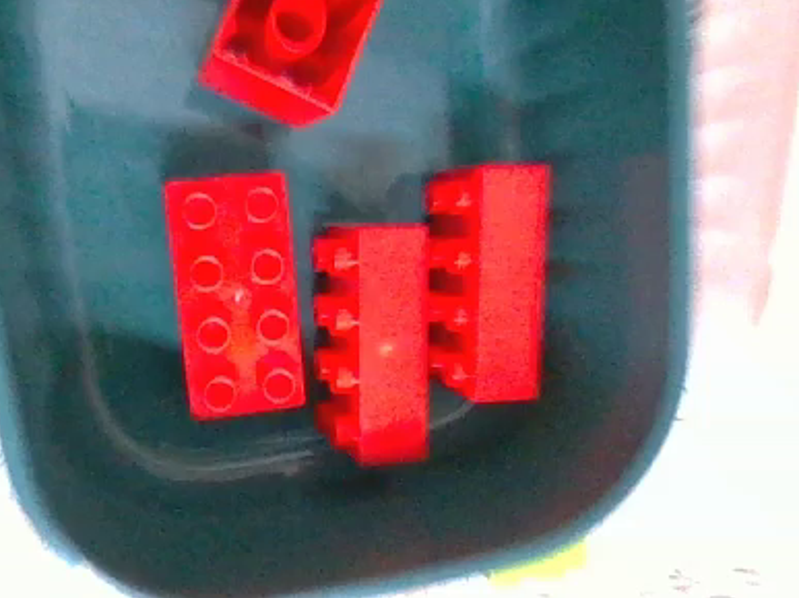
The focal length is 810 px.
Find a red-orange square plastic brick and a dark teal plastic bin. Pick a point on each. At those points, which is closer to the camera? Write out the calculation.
Red-orange square plastic brick: pixel (302, 11), depth ≈ 18.8 cm
Dark teal plastic bin: pixel (531, 42), depth ≈ 22.9 cm
Compare the depths: 18.8 < 22.9
Answer: red-orange square plastic brick
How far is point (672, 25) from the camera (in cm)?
18.6
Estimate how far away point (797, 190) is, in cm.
19.5
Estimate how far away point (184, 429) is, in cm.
23.6
